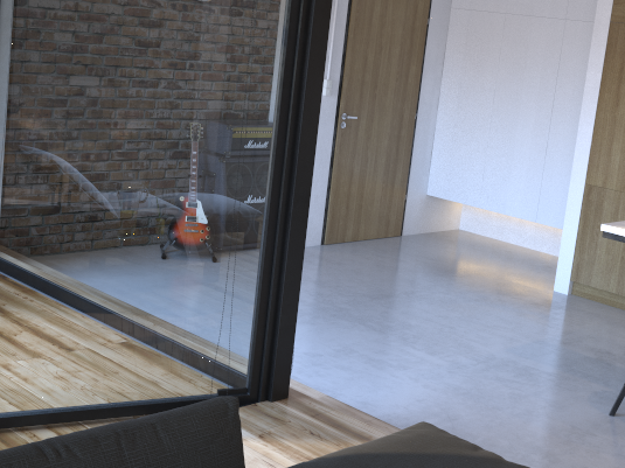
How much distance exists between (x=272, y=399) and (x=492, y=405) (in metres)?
1.34

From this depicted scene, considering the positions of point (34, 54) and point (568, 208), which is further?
point (568, 208)

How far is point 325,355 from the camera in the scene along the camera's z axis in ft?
18.6

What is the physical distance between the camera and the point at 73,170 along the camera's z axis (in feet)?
12.4

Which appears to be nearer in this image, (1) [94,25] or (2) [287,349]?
(1) [94,25]

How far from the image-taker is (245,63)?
13.1ft

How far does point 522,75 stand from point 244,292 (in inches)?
188

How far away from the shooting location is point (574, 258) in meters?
7.50

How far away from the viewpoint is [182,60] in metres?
3.88

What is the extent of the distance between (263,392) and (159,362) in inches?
18.9

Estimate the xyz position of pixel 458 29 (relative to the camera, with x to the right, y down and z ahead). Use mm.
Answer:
(1245, -1742, 8725)

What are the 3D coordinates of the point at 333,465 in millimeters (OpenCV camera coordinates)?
(60, 652, 2957)

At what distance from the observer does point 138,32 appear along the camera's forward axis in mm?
3772

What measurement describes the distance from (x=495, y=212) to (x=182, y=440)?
7.22m

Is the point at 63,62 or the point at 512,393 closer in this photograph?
the point at 63,62

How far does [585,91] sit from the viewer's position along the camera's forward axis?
7320 millimetres

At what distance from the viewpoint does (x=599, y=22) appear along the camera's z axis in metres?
7.20

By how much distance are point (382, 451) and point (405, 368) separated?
8.31 feet

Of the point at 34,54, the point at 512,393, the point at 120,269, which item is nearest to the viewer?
the point at 34,54

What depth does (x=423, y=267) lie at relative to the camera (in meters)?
7.91

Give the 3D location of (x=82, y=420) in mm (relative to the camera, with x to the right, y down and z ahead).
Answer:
(-877, 711, 4020)

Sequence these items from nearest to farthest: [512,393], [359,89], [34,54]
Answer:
[34,54]
[512,393]
[359,89]

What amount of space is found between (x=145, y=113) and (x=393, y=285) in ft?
12.2
